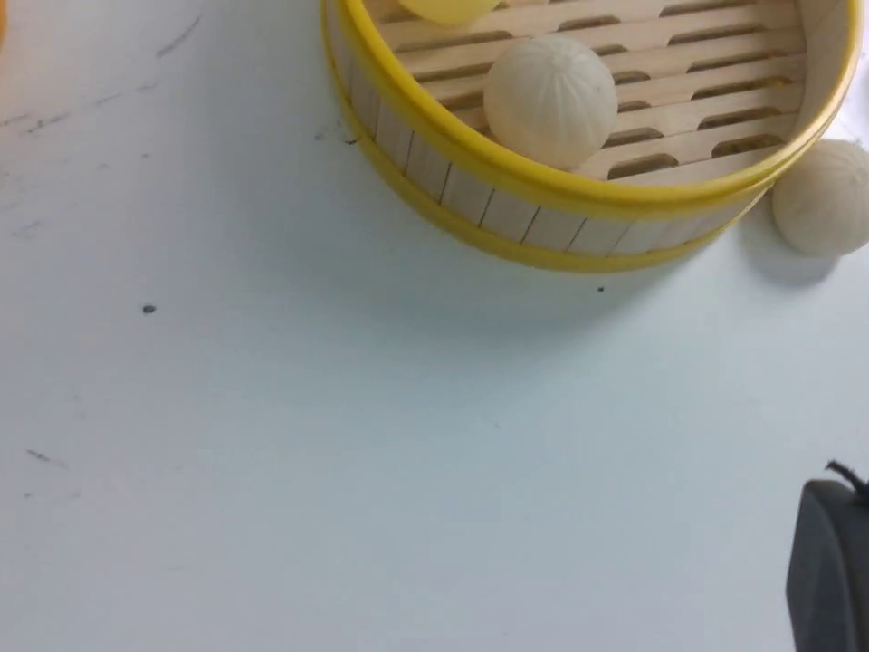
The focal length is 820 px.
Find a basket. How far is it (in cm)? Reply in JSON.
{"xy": [733, 69], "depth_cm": 36.3}
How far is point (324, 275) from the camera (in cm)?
32.4
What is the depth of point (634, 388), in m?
0.34
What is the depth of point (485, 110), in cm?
31.3
